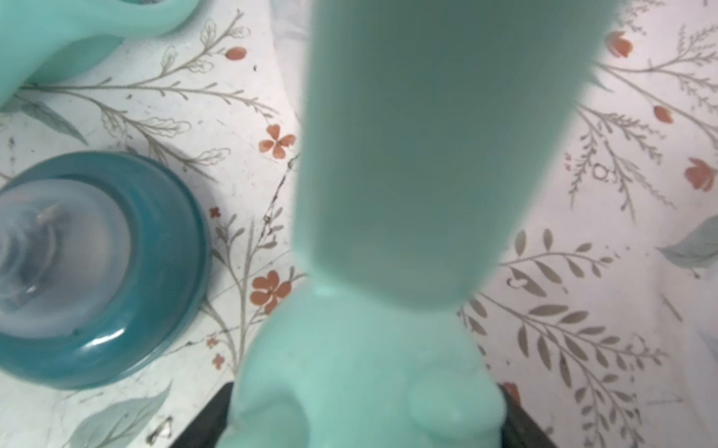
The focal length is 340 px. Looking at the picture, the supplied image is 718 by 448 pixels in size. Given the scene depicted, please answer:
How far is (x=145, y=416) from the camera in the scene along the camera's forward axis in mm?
109

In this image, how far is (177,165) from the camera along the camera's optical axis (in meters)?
0.124

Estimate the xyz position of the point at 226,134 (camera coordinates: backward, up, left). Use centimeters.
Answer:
(-12.6, 3.1, 4.9)

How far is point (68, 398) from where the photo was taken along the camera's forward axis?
0.360 feet

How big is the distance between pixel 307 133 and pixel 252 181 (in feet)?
0.083

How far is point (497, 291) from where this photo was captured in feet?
0.382

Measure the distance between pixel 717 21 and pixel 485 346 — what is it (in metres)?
0.161

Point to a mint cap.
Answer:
(355, 441)

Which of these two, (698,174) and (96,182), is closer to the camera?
(96,182)

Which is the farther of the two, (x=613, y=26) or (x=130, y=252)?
(x=613, y=26)

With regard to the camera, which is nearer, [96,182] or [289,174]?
[96,182]

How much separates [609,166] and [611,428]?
3.25 inches

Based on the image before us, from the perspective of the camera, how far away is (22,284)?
8.5cm

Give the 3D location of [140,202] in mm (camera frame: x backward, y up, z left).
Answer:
(-101, 6, 64)

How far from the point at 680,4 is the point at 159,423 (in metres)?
0.246

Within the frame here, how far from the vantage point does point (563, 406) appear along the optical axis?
0.362ft

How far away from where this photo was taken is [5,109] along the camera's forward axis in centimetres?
12.7

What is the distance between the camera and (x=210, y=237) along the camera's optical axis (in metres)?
0.119
